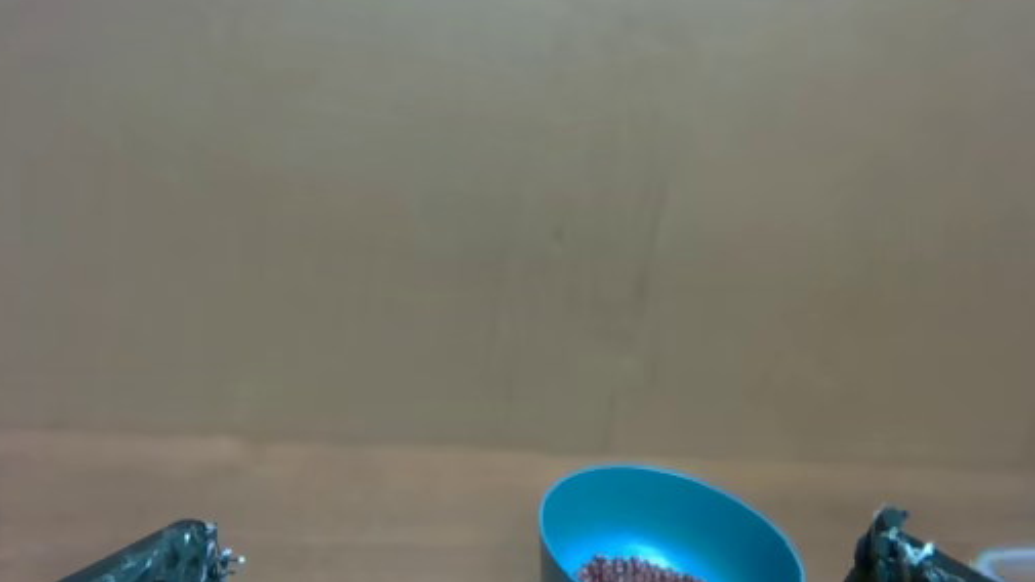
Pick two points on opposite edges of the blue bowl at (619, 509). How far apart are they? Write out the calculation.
Actual size ≈ 16.5 cm
Edge pixels: (542, 576), (804, 576)
Size in the image = 804 − 542 = 262 px
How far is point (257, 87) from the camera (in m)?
0.545
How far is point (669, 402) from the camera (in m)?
0.740
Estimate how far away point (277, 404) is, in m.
0.636
